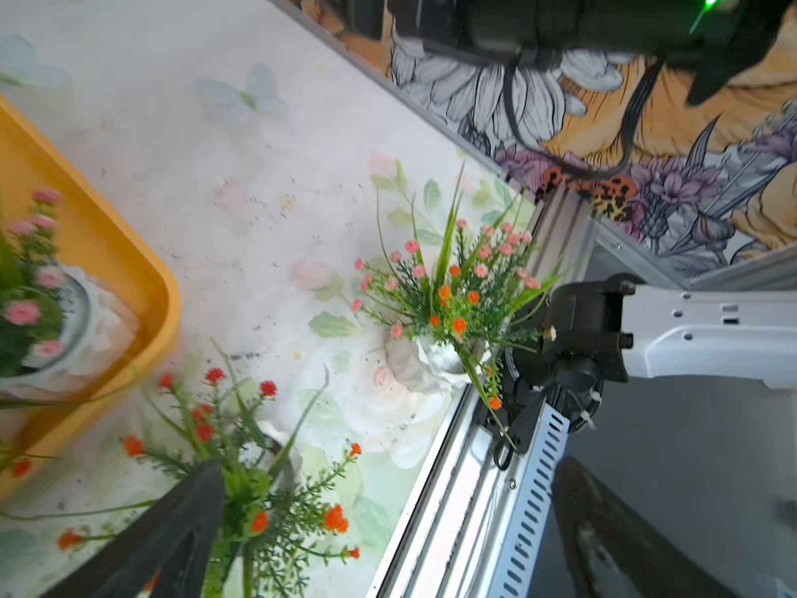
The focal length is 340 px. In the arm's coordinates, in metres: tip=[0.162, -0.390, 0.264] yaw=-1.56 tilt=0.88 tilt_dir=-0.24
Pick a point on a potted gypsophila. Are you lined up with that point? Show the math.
Potted gypsophila: pixel (281, 526)
Where the gripper would land if lowered straight down: (317, 444)
Offset right in the picture: about -0.028 m
Offset up in the picture: about -0.034 m
Picture right, in the arm's axes = (cos(yaw), sin(yaw)) = (cos(-1.56), sin(-1.56)) = (0.011, -1.000)
Picture up, in the arm's axes = (-sin(yaw), cos(yaw)) = (1.000, 0.011)
Move = offset right * picture right + offset up * picture up = -0.028 * (0.011, -1.000) + (-0.034) * (1.000, 0.011) = (-0.034, 0.028) m
New position = tip + move = (0.162, -0.390) + (-0.034, 0.028) = (0.128, -0.362) m
Distance to move = sqrt((-0.034)^2 + 0.028^2) = 0.044 m
Lined up (within 0.02 m)? 0.044 >= 0.02, so no
